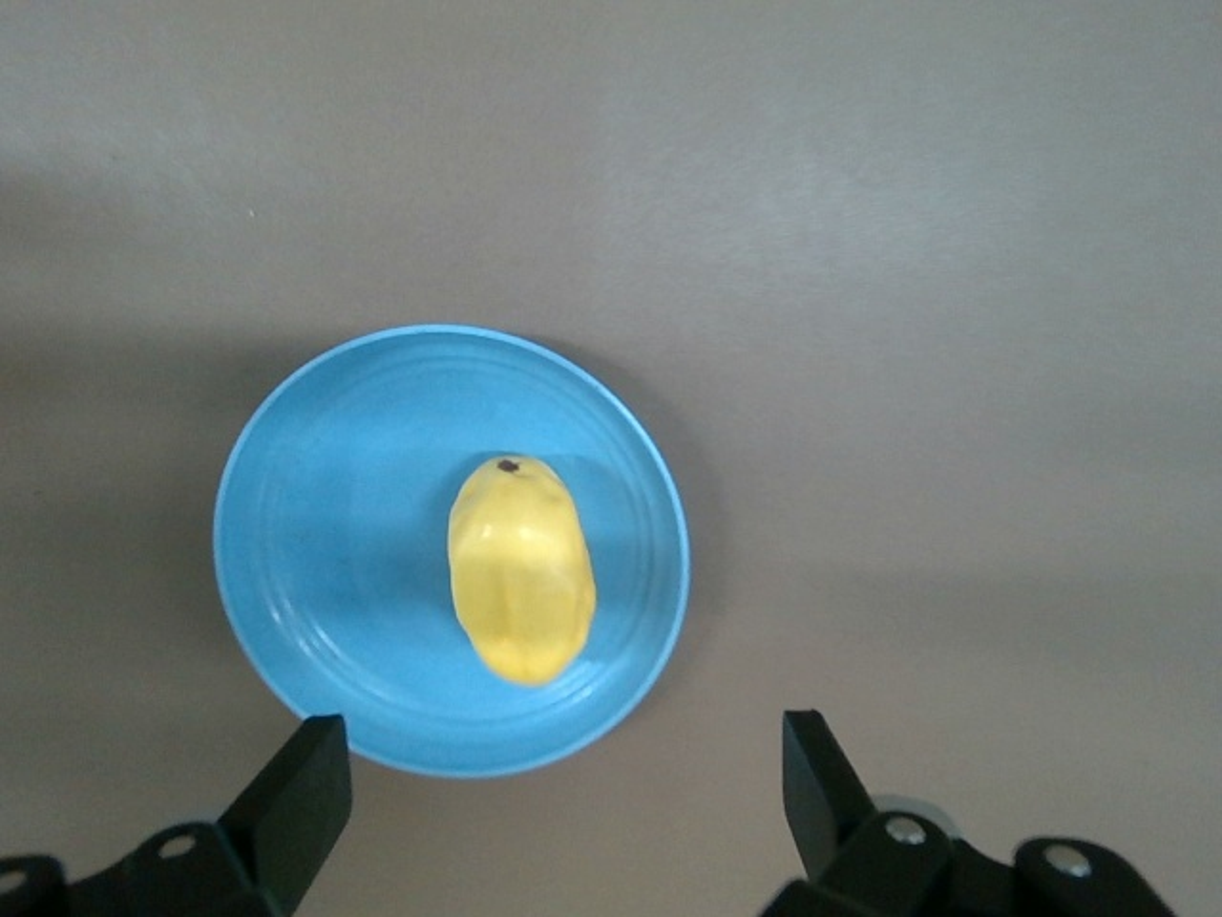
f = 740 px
Query: Tell me how wide the light-blue plate at x=350, y=467 is. Round it.
Result: 8 inches.
Query: Compute the depth of the light-blue plate at x=350, y=467 in camera coordinates. Round it.
Result: 12 inches.
